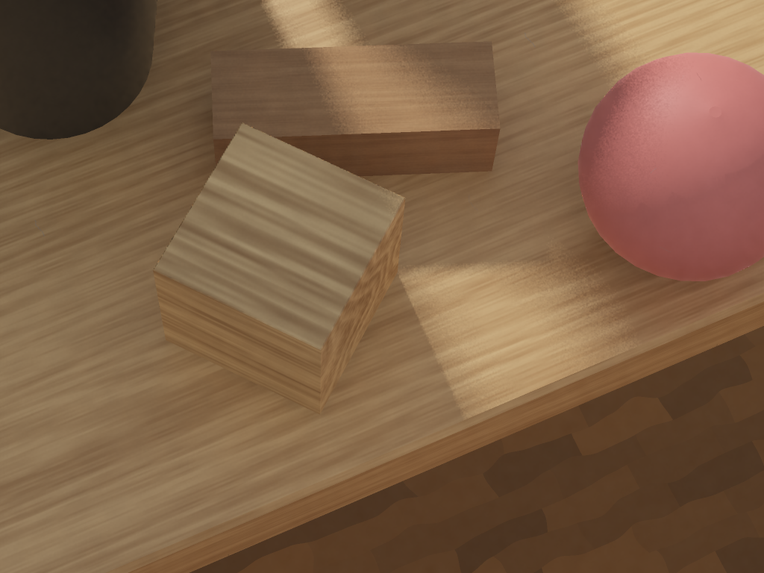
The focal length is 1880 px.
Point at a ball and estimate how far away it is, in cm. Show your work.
Location: (679, 166)
Endpoints: (671, 56), (671, 278)
Size in pixels = 278 - 56 = 222 px
Physical size ~ 6.4 cm
Distance = focal length * physical size / size in pixels = 1880 * 6.4 / 222 = 54.2 cm
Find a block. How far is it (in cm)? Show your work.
Location: (365, 104)
Endpoints: (213, 116), (498, 106)
Size in pixels = sqrt((498 - 213)**2 + (116 - 106)**2) = 285 px
Physical size ~ 8.5 cm
Distance = focal length * physical size / size in pixels = 1880 * 8.5 / 285 = 56.1 cm
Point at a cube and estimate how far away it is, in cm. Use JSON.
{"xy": [280, 267], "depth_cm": 51.4}
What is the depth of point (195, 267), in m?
0.513
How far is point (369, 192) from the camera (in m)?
0.524
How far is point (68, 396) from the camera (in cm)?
55.1
